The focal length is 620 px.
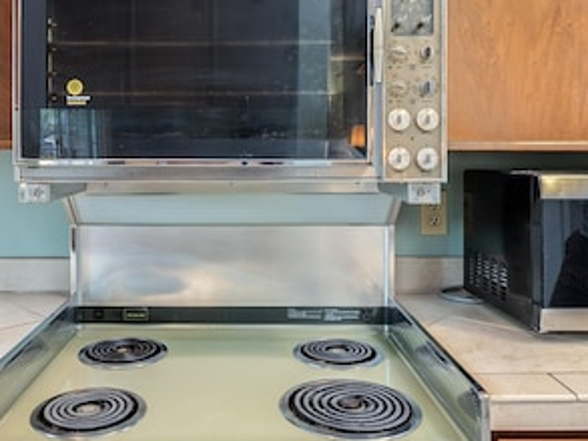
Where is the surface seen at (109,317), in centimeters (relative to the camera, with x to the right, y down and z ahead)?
(-46, 23, 152)

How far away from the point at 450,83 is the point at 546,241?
37 centimetres

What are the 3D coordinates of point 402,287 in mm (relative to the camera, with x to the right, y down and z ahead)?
(278, 168, 1692)

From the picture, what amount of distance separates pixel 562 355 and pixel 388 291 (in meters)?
0.43

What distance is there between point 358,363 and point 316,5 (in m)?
0.73

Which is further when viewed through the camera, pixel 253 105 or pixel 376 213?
pixel 376 213

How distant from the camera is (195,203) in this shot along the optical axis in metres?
1.54

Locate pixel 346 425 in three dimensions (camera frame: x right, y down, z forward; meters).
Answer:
(0.08, 0.32, 1.04)

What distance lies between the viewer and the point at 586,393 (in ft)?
3.49

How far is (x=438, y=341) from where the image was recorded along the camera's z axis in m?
1.30

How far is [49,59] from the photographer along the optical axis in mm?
1118

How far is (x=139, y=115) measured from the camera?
1154 mm

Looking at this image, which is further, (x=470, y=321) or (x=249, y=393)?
(x=470, y=321)

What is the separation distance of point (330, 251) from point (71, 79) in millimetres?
750

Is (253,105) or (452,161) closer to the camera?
(253,105)

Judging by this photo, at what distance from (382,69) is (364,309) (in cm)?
64

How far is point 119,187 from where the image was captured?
142 cm

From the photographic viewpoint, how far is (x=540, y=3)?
1309 mm

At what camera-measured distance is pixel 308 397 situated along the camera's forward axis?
3.72ft

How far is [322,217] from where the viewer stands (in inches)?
61.3

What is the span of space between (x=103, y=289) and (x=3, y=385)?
467 millimetres
